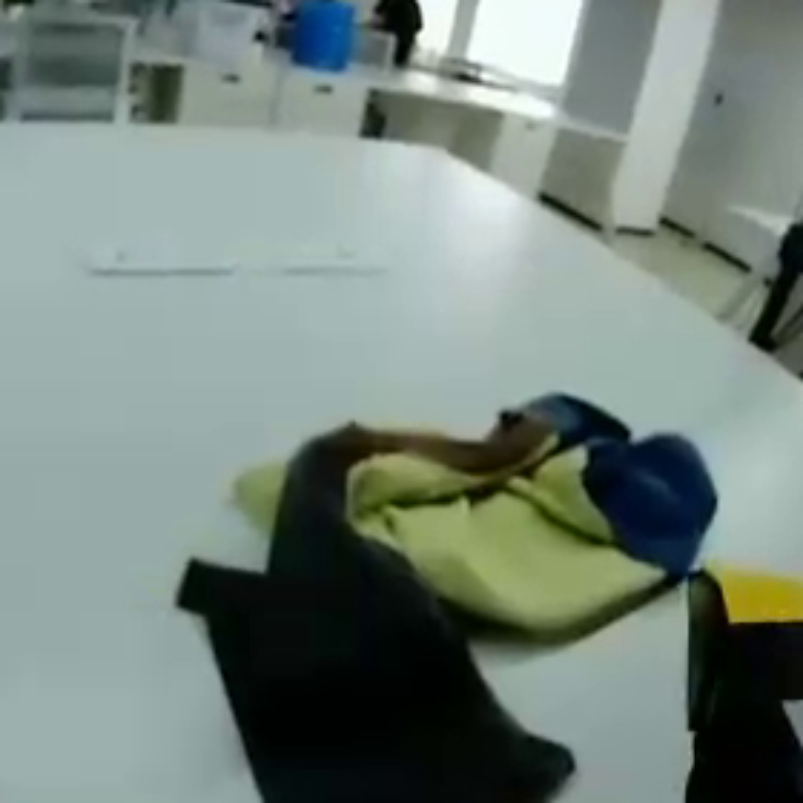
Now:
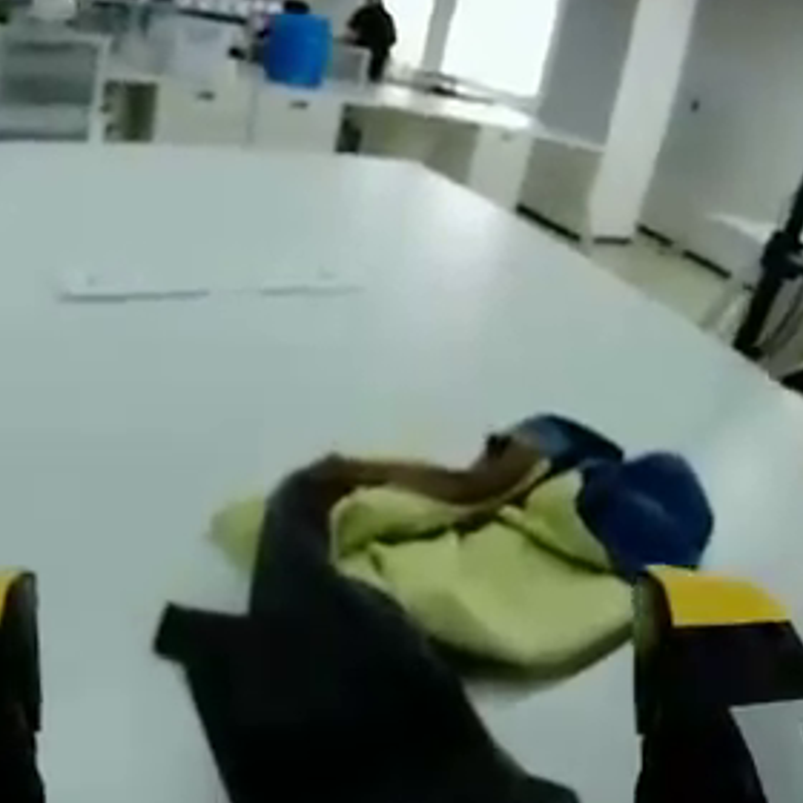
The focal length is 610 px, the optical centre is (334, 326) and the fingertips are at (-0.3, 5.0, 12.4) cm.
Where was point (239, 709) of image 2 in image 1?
[257, 662]
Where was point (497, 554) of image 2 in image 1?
[505, 523]
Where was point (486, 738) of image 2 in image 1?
[489, 697]
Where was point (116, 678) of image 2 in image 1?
[137, 630]
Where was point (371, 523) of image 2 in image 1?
[386, 487]
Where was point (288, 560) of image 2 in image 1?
[306, 522]
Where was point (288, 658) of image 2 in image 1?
[303, 615]
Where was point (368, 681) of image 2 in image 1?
[382, 640]
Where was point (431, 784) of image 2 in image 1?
[435, 739]
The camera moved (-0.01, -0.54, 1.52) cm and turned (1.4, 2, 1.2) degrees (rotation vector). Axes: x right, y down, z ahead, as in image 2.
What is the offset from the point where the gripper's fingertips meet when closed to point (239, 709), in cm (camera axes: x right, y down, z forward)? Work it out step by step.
Same point in image 1: (257, 662)
Lens distortion: too large to triangulate
Depth by eye ~ 19.4 cm
Right of the camera ~ -3.6 cm
Down from the camera ~ 14.4 cm
From the fingertips = (right, down, depth) - fingertips = (-3.6, 14.4, 19.4) - (-0.3, 5.0, 12.4) = (-3.3, 9.4, 7.0) cm
If I closed now, would that point be between the fingertips? no
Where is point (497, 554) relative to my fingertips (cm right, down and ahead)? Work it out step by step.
Same point in image 1: (505, 523)
Lens distortion: too large to triangulate
Depth by eye ~ 28.3 cm
Right of the camera ~ 8.2 cm
Down from the camera ~ 11.5 cm
From the fingertips = (right, down, depth) - fingertips = (8.2, 11.5, 28.3) - (-0.3, 5.0, 12.4) = (8.5, 6.5, 15.9) cm
If I closed now, would that point be between the fingertips? no
